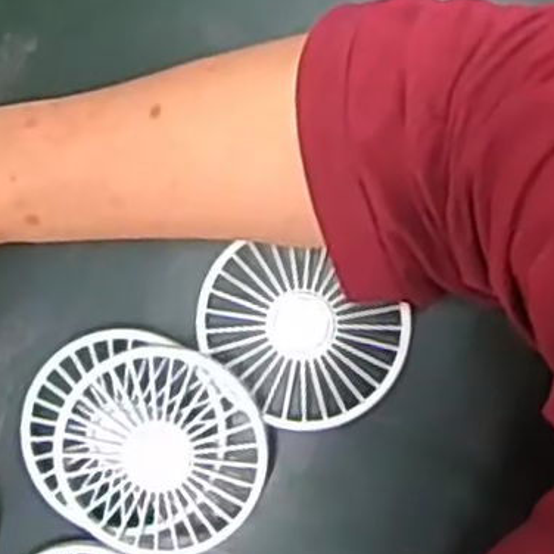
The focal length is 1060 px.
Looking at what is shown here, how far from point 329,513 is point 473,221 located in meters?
0.16

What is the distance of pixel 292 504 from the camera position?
18.02 inches

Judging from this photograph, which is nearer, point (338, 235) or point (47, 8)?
point (338, 235)

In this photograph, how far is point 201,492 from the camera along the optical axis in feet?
1.47

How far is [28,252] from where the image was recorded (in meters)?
0.45

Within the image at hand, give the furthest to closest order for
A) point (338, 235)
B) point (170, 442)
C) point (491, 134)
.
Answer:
point (170, 442), point (338, 235), point (491, 134)

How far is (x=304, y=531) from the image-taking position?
18.05 inches

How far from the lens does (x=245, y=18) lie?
17.93 inches

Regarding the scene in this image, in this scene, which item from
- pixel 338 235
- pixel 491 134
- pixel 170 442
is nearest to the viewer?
pixel 491 134

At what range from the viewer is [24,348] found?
0.46 meters

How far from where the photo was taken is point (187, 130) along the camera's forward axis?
400mm

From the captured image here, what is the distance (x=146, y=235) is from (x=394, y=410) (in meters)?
0.13

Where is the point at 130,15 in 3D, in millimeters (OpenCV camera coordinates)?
(-63, -111, 457)

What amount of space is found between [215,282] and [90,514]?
0.11 meters

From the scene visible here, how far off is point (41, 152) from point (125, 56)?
0.07m

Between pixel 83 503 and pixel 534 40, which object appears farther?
pixel 83 503

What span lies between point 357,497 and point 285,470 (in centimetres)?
3.3

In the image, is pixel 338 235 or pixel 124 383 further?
pixel 124 383

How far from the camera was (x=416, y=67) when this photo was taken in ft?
1.21

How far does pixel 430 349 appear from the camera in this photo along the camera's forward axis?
443 millimetres

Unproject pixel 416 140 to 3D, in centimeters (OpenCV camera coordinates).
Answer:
(4.8, -4.7, 36.9)

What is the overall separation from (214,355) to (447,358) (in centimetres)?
9.8

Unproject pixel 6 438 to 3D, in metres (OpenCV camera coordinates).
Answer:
(-0.120, 0.072, 0.464)
